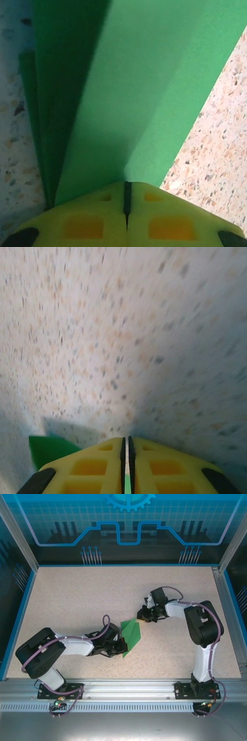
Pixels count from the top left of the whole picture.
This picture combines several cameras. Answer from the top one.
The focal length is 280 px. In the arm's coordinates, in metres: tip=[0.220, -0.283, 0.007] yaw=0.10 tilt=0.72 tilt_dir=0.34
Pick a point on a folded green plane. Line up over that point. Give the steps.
Folded green plane: pixel (167, 51)
Spot straight below the gripper: (122, 195)
Error right in the picture ~ 0.013 m
Error up in the picture ~ 0.048 m
Picture right, in the arm's axes = (cos(yaw), sin(yaw)) = (cos(0.10), sin(0.10)) = (0.995, 0.100)
Picture up, in the arm's axes = (-sin(yaw), cos(yaw)) = (-0.100, 0.995)
Move = error right * picture right + error up * picture up = 0.013 * (0.995, 0.100) + 0.048 * (-0.100, 0.995) = (0.008, 0.049) m
Goal = tip + move = (0.220, -0.283) + (0.008, 0.049) = (0.228, -0.234) m
Distance to move = sqrt(0.008**2 + 0.049**2) = 0.050 m
Lined up before the move (within 0.02 m)? 0.050 >= 0.02, so no
